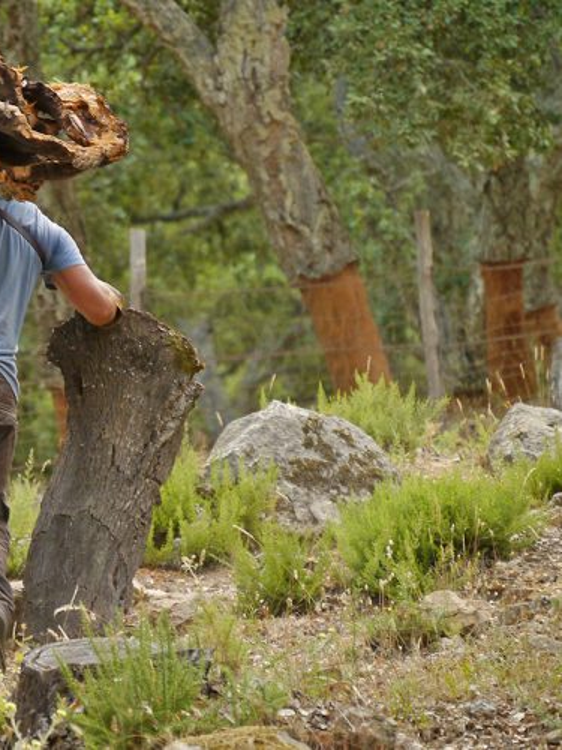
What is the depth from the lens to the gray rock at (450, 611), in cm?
1178.9
